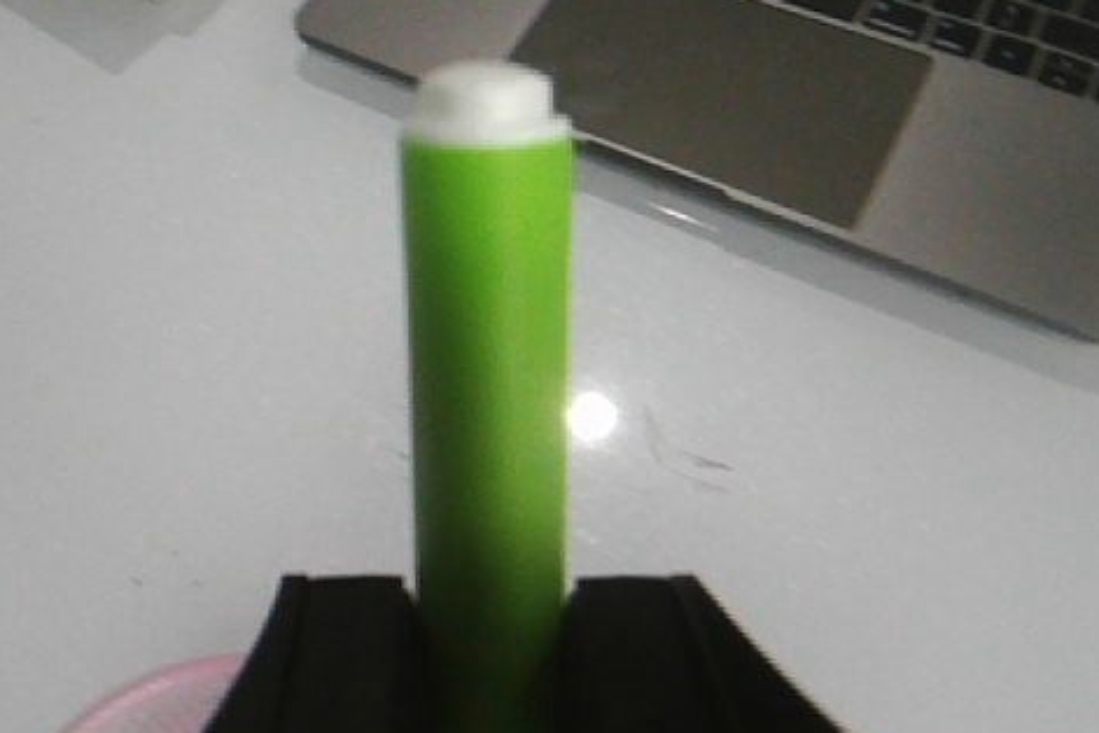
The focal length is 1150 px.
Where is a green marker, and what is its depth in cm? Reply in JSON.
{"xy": [486, 150], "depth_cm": 8.7}
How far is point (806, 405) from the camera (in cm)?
35.0
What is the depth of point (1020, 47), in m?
0.410
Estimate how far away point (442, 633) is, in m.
0.105
